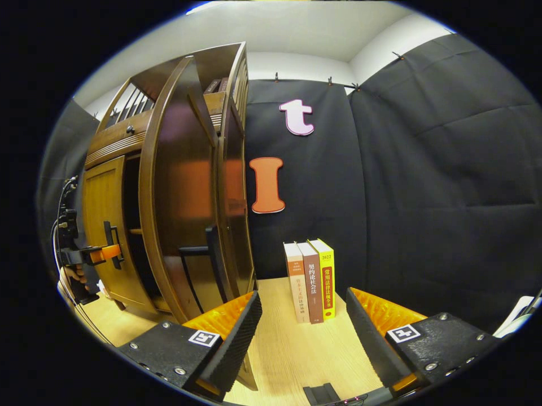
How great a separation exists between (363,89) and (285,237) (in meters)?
1.24

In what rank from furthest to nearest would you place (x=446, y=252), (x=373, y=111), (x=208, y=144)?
1. (x=373, y=111)
2. (x=446, y=252)
3. (x=208, y=144)

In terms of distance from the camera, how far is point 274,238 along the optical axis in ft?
3.01

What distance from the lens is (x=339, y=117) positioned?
95.9 centimetres

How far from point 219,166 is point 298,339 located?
0.55 meters

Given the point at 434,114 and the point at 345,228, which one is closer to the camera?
the point at 434,114

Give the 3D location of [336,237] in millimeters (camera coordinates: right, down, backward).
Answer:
(353, 211, -914)

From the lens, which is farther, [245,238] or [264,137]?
[264,137]

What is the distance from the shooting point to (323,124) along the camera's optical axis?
0.95m

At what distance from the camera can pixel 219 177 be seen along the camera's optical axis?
0.38 metres

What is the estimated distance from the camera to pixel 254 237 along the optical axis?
0.91 m

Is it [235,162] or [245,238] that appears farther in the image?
[245,238]

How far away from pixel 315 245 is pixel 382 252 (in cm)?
55.9

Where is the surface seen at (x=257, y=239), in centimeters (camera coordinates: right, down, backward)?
(-7.2, 21.2, -91.4)

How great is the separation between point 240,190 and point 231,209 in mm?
188

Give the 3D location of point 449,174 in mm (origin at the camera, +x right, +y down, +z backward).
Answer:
(673, -136, -428)

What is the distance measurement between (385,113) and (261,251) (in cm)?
111.1

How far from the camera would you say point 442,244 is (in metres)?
0.45

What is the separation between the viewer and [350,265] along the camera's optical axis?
2.948 ft

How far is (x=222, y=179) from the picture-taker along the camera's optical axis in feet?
1.27

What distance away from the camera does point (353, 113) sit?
39.10 inches

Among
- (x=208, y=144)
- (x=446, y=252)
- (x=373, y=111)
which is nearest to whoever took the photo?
(x=208, y=144)

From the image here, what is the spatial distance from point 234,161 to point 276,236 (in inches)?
20.86
